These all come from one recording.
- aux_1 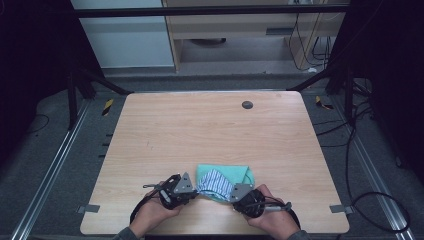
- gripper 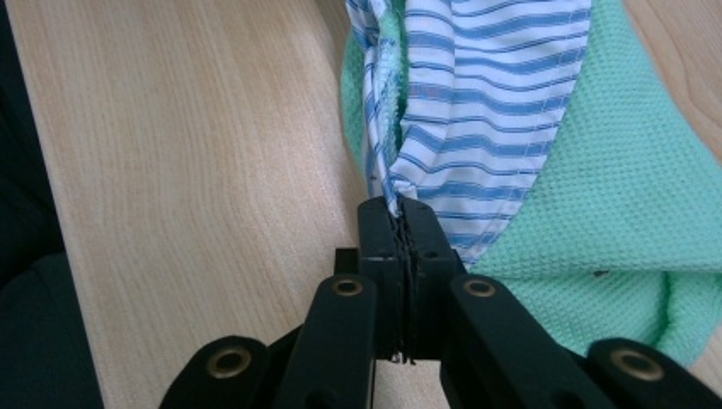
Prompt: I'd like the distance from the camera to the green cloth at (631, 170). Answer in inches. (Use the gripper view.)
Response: 5.3 inches.

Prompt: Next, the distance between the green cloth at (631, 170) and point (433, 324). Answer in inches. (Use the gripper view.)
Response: Somewhere around 4.3 inches.

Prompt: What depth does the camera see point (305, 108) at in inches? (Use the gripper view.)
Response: Around 5.3 inches.

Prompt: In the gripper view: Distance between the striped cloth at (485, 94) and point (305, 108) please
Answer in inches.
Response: 2.5 inches

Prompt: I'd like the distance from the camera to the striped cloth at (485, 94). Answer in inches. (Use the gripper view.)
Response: 4.7 inches.

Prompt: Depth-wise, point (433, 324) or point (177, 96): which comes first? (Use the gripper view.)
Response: Point (433, 324) is closer to the camera.

